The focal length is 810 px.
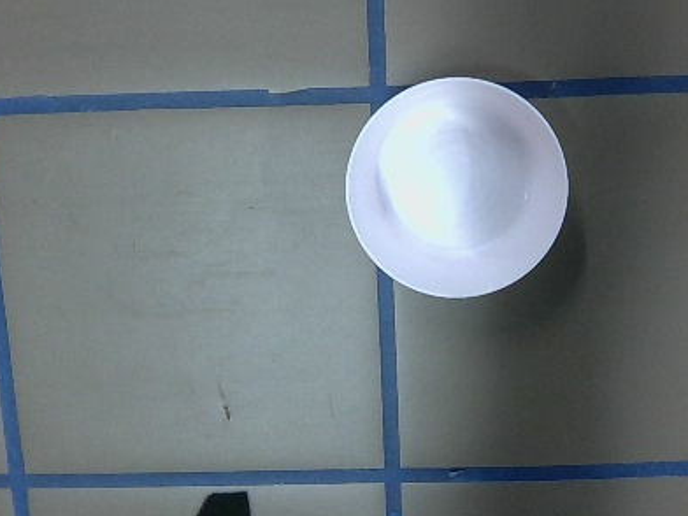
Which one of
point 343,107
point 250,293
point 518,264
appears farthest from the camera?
point 250,293

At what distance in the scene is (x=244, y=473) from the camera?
53.2 centimetres

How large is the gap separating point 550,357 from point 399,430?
105mm

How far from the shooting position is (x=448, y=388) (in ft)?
1.649

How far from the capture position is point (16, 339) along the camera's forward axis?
0.530m

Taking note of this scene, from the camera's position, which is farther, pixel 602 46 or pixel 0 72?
pixel 0 72

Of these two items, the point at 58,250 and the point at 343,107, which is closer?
the point at 343,107

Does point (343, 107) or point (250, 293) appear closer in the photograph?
point (343, 107)

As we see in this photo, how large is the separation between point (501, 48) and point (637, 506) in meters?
0.297

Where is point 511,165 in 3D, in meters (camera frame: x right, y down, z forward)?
(0.096, -0.053, 0.459)

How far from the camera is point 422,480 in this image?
1.699 ft

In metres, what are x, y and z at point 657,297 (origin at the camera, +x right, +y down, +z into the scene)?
(0.187, 0.024, 0.473)

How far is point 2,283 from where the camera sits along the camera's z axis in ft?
1.714

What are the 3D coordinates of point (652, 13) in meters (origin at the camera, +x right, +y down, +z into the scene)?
(0.173, -0.138, 0.436)

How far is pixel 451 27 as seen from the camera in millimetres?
453

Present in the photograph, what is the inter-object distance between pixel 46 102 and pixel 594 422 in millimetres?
380

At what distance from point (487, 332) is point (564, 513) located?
0.423 ft

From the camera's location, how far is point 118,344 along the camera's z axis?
52.2cm

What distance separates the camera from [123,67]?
1.581 ft

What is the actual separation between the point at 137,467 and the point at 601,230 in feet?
1.068

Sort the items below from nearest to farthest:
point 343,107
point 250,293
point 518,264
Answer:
1. point 518,264
2. point 343,107
3. point 250,293

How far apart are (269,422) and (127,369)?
9.4 centimetres

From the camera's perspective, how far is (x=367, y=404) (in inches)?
20.14
